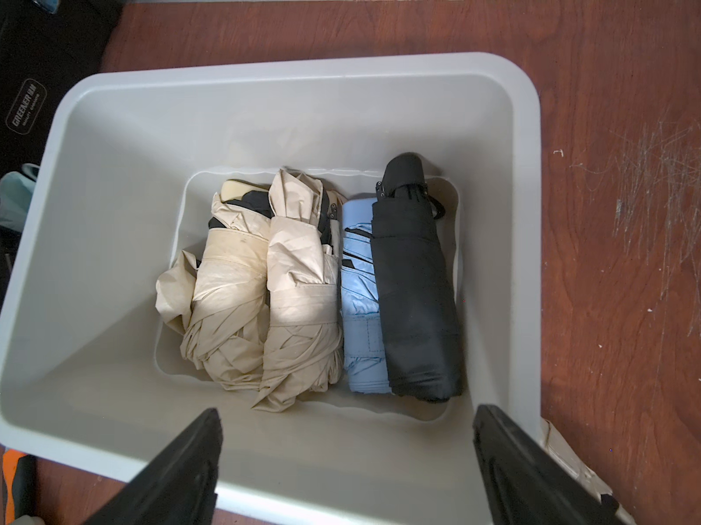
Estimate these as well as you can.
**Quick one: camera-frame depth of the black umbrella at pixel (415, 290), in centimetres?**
19.1 cm

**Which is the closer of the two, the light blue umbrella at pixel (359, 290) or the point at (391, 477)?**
the point at (391, 477)

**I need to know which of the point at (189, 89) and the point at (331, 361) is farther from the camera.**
the point at (331, 361)

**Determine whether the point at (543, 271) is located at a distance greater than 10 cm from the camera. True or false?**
true

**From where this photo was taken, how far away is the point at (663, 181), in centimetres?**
25.2 cm

